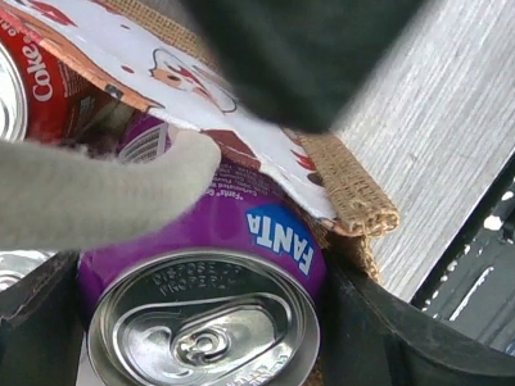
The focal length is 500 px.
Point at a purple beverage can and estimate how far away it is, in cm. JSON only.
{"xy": [202, 337], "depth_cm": 11.7}
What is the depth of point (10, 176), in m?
0.060
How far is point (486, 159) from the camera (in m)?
0.258
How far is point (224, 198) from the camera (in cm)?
11.4
